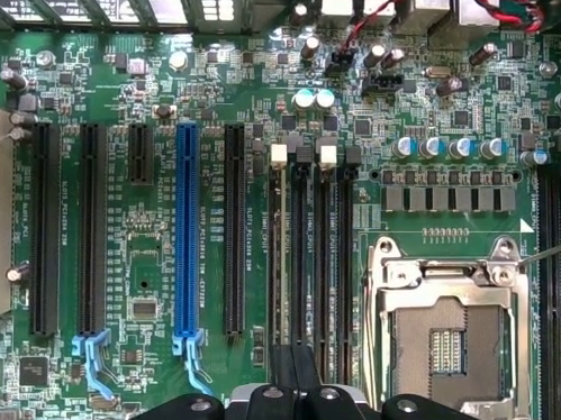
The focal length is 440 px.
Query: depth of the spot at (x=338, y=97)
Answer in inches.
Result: Approximately 7.9 in.
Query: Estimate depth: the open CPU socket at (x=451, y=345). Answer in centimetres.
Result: About 20.4 cm.
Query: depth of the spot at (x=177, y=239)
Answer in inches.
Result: Around 7.3 in.
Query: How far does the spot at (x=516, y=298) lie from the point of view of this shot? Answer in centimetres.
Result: Roughly 20.6 cm.
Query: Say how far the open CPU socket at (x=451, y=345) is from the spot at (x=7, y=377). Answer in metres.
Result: 0.196 m
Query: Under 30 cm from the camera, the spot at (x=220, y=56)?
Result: yes
